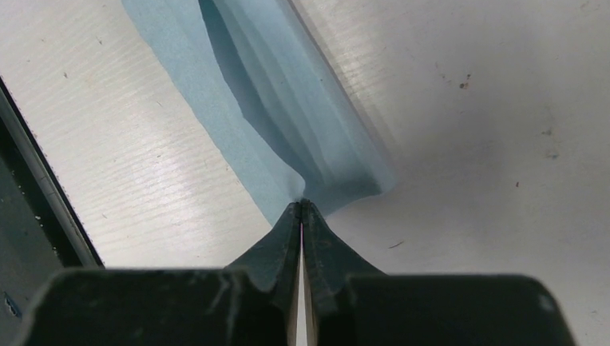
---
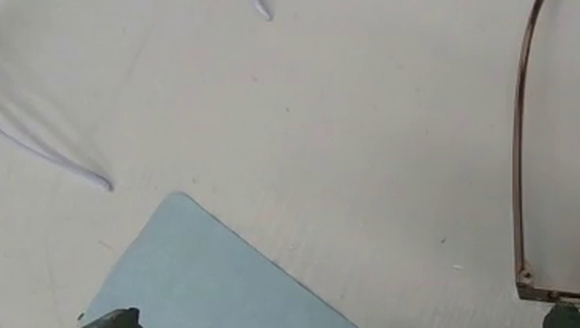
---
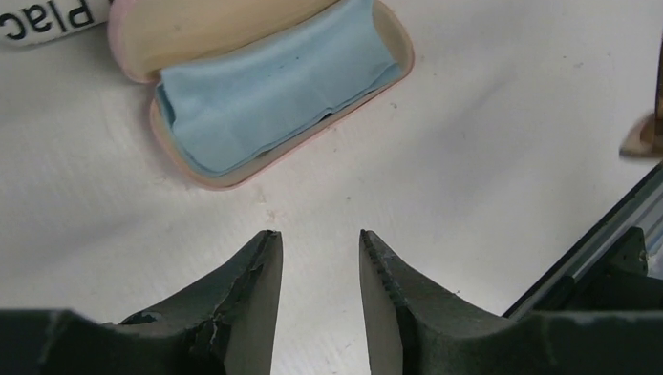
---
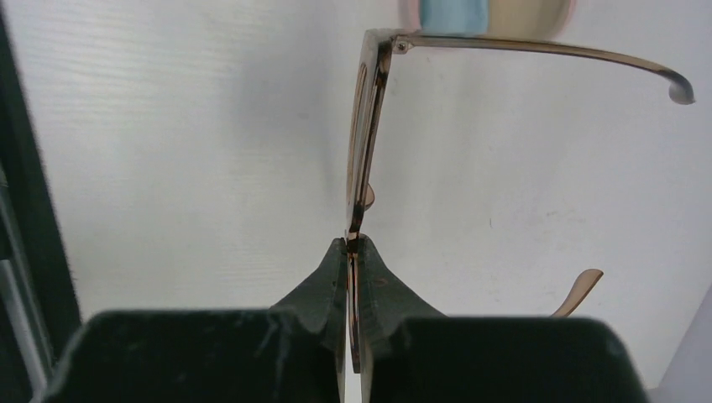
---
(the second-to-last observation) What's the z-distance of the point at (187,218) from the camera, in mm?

217 millimeters.

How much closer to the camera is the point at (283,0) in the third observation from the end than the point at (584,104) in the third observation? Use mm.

82 millimeters.

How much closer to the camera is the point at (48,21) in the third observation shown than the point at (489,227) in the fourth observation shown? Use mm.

183 millimeters.

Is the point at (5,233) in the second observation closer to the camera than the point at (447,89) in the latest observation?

No.

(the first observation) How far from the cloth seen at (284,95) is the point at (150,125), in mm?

72 millimeters.

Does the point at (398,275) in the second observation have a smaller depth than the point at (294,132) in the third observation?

No.

